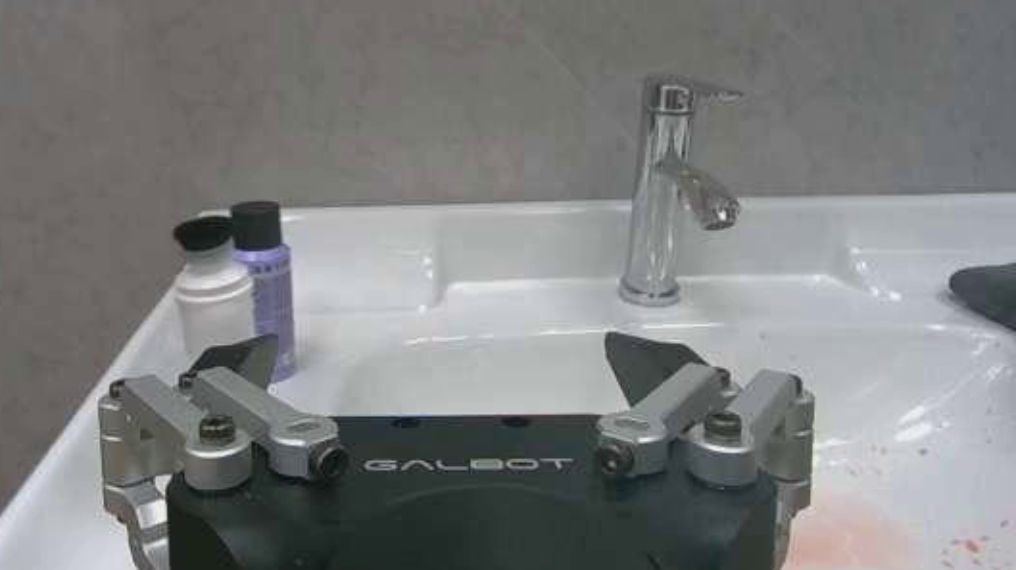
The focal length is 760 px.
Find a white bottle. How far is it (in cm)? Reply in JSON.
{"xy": [212, 283], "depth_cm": 37.5}
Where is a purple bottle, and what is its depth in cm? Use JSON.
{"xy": [262, 252], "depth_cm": 49.9}
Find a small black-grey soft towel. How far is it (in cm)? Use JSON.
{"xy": [984, 286], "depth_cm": 59.5}
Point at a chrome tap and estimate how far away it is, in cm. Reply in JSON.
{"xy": [667, 181], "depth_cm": 60.7}
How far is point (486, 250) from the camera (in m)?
0.675
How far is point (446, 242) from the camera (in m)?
0.672
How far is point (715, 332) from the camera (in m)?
0.606
